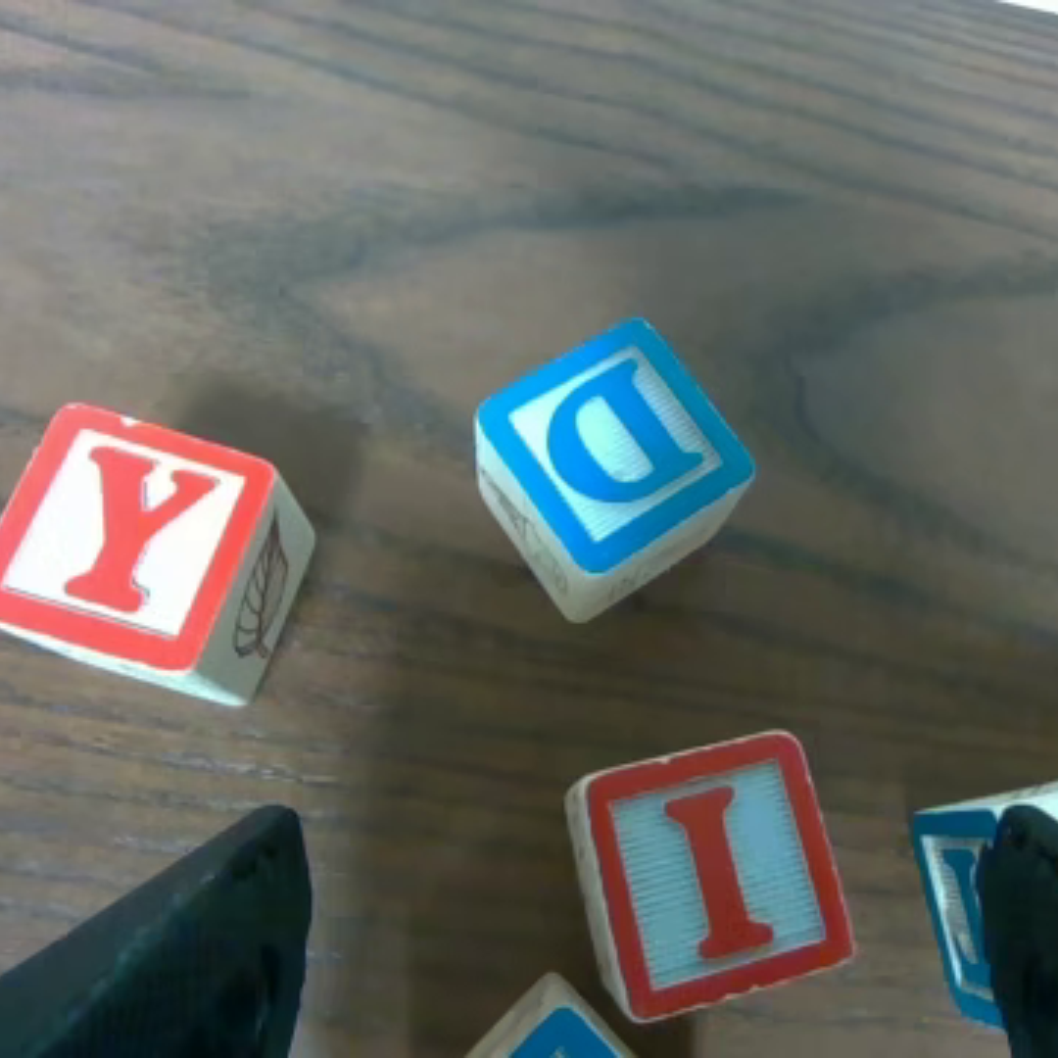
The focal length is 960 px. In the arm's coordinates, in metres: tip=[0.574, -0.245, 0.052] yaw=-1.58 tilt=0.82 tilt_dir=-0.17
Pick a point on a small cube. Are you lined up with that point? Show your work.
Small cube: at (700, 836)
Where the gripper would land, going straight down: (603, 868)
Gap right in the picture ≈ 0.012 m
Gap up in the picture ≈ 0.004 m
Picture right, in the arm's axes = (cos(yaw), sin(yaw)) = (cos(-1.58), sin(-1.58)) = (-0.009, -1.000)
Picture up, in the arm's axes = (-sin(yaw), cos(yaw)) = (1.000, -0.009)
Move = gap right * picture right + gap up * picture up = 0.012 * (-0.009, -1.000) + 0.004 * (1.000, -0.009) = (0.004, -0.012) m
Goal = tip + move = (0.574, -0.245) + (0.004, -0.012) = (0.578, -0.257) m
Length of the move = sqrt(0.004^2 + (-0.012)^2) = 0.013 m
Lined up (within 0.02 m)? 0.013 < 0.02, so yes
